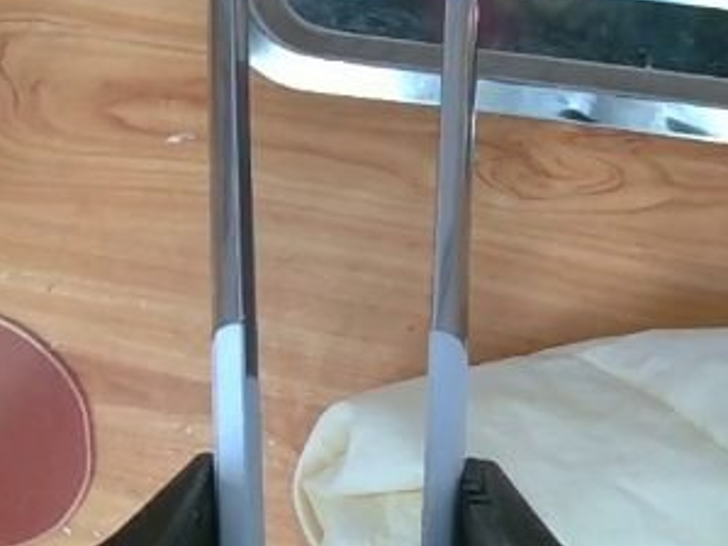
The point at (x=113, y=374) is more remote from the camera than the point at (x=634, y=491) by 118 millimetres.
In camera coordinates, the point at (x=719, y=249) has a depth of 320 millimetres.
The real-world distance between the point at (x=544, y=3) and the point at (x=634, y=491) is approximately 159 millimetres.
Along the camera's viewing axis, the point at (x=234, y=444) is 129 millimetres out.
The point at (x=298, y=88) sits 344 millimetres from the camera.
Measured from the camera, the farther of the point at (x=544, y=3) and the point at (x=242, y=488) is the point at (x=544, y=3).
